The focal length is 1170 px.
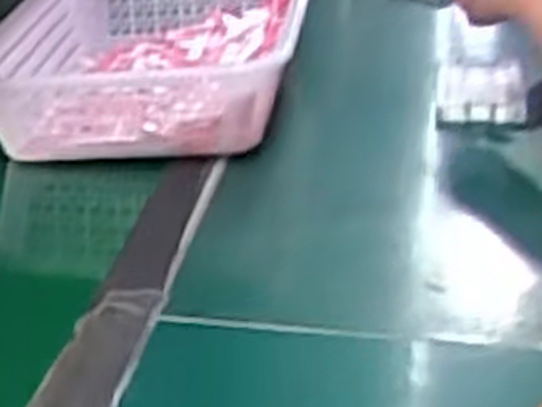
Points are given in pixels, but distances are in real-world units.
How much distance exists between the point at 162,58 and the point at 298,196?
42.7 centimetres

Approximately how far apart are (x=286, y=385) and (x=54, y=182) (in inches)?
14.54

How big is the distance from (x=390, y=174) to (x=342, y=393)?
0.877 m

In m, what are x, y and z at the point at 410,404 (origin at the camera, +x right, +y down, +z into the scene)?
(0.071, 0.105, 0.637)

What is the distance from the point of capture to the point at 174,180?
2.971ft

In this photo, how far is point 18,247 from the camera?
3.092 feet

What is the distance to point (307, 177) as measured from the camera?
143.6 centimetres

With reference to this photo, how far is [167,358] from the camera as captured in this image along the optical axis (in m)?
0.654

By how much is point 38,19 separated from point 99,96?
0.846ft

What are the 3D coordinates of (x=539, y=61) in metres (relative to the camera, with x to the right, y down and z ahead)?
(0.228, -0.123, 1.067)

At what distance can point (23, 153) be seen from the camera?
93.9 cm

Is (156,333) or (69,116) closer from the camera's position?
(156,333)

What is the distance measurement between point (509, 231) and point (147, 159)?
0.279 metres

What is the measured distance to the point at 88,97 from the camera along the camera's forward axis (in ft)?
2.977

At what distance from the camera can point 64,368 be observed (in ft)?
2.111

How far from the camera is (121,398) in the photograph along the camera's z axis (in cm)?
62.0

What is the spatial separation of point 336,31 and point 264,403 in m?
0.776

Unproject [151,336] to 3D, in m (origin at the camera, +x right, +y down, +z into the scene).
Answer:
(-0.068, 0.077, 0.675)

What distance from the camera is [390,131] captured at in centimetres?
146.3

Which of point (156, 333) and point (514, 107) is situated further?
point (514, 107)

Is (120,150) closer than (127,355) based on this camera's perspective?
No
